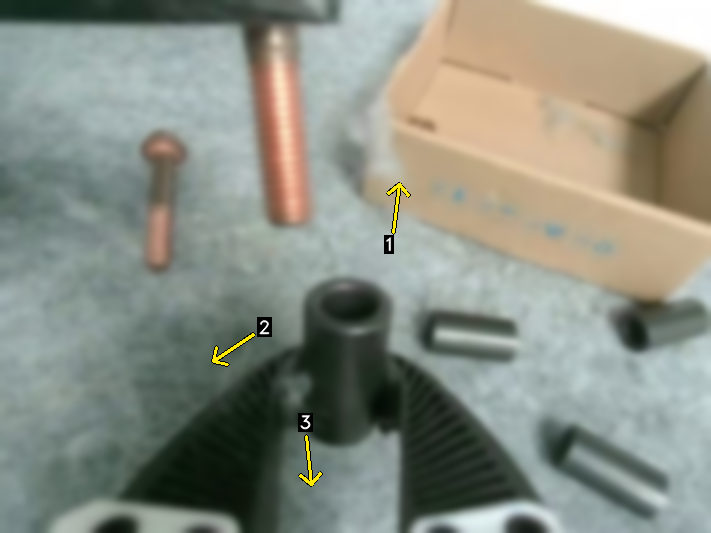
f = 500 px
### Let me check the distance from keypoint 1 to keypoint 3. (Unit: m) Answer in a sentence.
That's roughly 0.136 m.

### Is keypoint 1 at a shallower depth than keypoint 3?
no

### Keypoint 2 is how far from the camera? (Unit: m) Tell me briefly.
Approximately 0.193 m.

